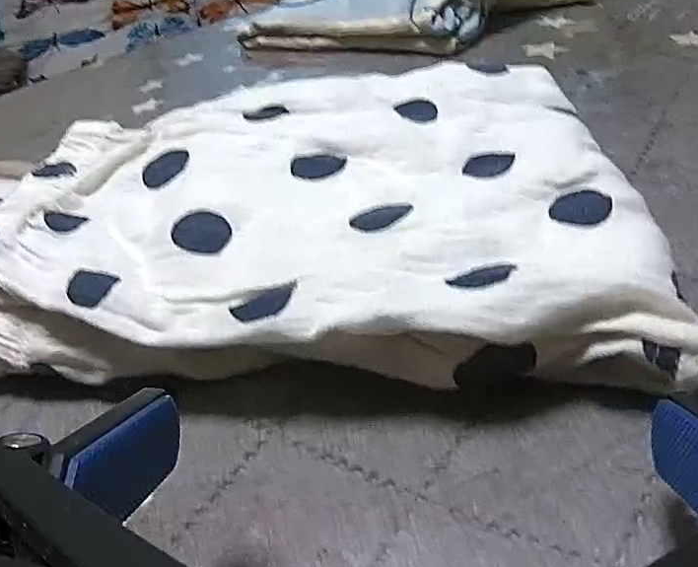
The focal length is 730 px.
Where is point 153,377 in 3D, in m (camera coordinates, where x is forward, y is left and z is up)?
(0.243, 0.067, -0.033)

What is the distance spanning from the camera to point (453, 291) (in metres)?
0.187

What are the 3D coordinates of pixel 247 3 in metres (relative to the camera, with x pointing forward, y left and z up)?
(1.818, 0.278, 0.735)

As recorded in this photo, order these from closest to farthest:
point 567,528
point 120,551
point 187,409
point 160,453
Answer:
point 120,551, point 160,453, point 567,528, point 187,409

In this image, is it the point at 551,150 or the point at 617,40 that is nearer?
the point at 551,150

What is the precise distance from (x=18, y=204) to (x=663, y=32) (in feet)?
1.206

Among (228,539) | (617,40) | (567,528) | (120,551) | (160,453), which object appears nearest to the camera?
(120,551)

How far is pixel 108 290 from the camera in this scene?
227 millimetres

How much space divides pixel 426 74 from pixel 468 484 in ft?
0.641

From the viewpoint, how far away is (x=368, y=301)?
0.195 meters

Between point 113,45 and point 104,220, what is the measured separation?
1684mm

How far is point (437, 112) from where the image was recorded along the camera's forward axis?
0.951 feet

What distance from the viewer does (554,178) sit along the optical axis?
0.763ft

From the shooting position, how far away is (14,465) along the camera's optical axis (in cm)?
8.5

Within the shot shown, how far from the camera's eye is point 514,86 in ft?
0.980

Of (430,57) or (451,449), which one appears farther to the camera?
(430,57)

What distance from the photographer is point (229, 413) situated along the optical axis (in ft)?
0.733

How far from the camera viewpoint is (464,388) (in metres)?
0.207

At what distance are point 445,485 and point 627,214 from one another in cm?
9.8

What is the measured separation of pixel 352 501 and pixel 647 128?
0.717 ft

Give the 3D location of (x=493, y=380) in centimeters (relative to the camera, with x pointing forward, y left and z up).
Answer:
(18.8, -3.8, -2.6)

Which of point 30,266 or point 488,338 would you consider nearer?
point 488,338

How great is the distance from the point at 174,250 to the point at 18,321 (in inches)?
2.61
